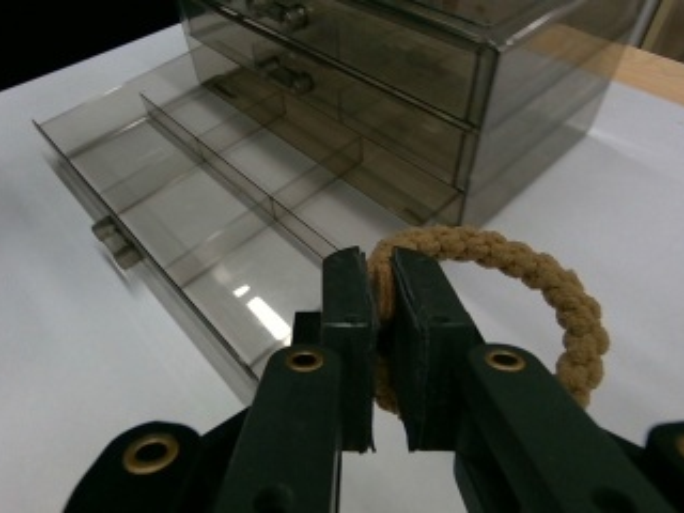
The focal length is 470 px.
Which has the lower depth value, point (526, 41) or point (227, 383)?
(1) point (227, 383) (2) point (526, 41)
2
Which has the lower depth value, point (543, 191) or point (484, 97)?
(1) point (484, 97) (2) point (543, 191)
1
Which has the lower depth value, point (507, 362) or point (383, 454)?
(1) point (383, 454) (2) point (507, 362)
2
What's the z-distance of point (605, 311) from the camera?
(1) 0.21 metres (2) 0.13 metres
1
